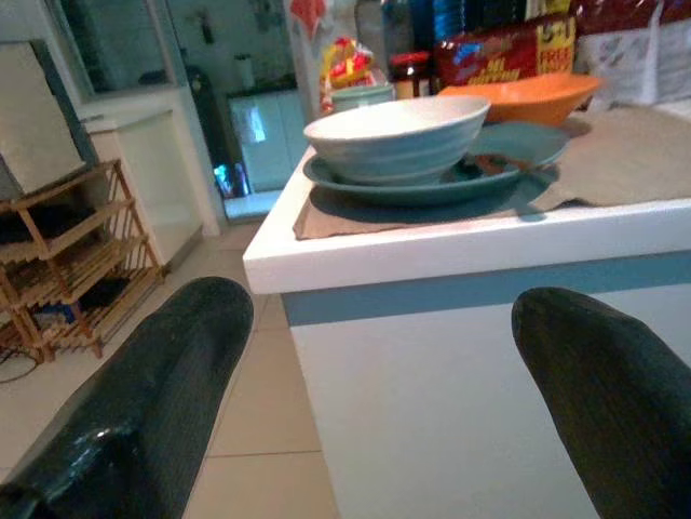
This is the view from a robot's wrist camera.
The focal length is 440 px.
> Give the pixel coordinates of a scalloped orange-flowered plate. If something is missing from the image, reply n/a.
n/a
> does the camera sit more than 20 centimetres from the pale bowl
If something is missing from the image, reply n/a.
yes
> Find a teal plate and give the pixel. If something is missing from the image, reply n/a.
(509, 146)
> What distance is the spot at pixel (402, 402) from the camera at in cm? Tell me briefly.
Roughly 39.7 centimetres from the viewpoint.
